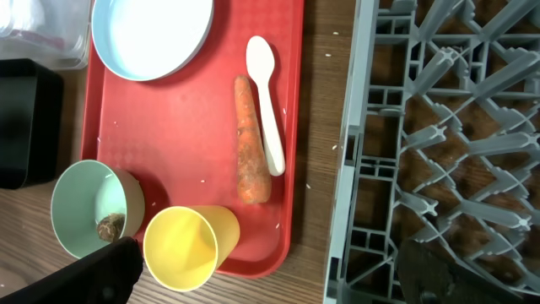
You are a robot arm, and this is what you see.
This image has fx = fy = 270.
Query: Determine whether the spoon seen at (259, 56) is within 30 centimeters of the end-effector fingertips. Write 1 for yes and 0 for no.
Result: 1
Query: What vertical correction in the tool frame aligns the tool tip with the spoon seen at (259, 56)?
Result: up 4.0 centimeters
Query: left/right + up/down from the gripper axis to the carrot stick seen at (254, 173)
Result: left 1.4 centimeters, down 6.6 centimeters
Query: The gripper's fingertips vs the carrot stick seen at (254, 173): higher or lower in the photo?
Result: lower
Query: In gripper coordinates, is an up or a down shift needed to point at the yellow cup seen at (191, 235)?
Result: down
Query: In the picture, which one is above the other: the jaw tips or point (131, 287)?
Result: the jaw tips
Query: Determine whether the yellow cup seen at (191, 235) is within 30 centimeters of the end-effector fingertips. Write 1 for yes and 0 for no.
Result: 1
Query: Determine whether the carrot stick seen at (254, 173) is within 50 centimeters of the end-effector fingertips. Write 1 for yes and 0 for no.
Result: 1
